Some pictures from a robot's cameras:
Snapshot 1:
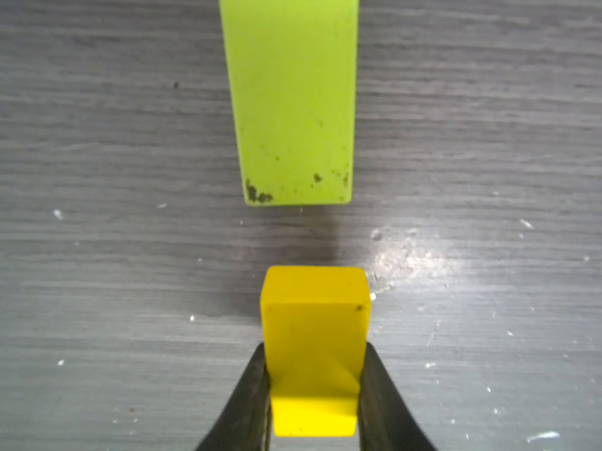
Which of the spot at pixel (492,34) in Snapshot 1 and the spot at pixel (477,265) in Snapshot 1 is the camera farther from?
spot at pixel (477,265) in Snapshot 1

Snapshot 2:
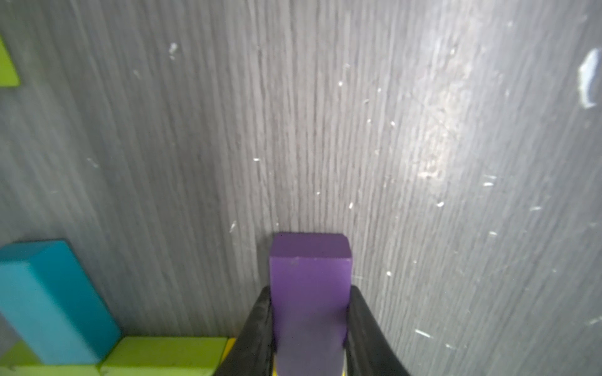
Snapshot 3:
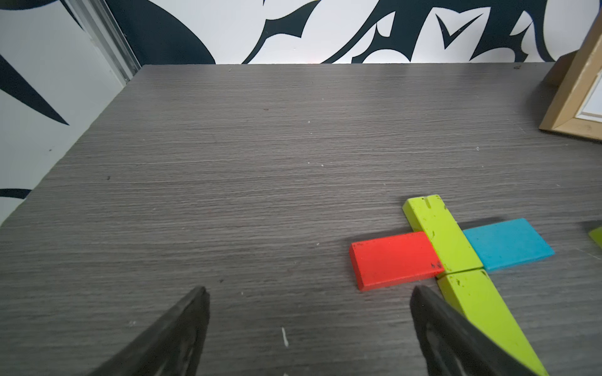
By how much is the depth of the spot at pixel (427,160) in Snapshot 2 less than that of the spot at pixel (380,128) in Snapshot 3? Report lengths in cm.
19.6

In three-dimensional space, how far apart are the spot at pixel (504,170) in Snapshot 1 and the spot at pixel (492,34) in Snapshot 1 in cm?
3.7

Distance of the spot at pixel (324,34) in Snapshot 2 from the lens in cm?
6.1

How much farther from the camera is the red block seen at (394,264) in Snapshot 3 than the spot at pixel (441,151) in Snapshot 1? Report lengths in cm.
7.7

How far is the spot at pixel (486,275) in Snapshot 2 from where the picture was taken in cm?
9.0

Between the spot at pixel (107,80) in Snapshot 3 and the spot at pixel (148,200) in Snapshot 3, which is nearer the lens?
spot at pixel (148,200) in Snapshot 3

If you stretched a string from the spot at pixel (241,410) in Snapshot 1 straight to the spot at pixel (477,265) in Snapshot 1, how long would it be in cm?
9.0

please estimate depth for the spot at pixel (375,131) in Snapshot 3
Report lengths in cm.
26.5

